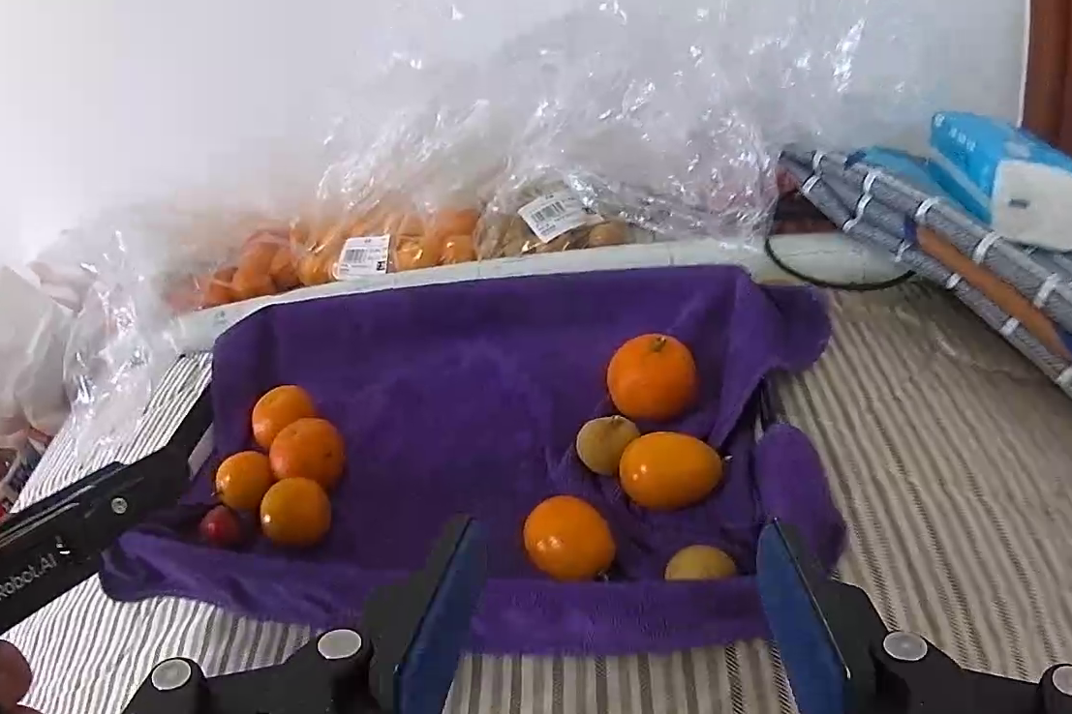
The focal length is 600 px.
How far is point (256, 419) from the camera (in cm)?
28.9
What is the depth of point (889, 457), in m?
0.261
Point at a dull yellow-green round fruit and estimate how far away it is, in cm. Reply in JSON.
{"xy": [693, 563], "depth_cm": 20.2}
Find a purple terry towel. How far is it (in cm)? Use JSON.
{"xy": [456, 393], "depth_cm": 32.4}
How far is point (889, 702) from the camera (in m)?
0.066
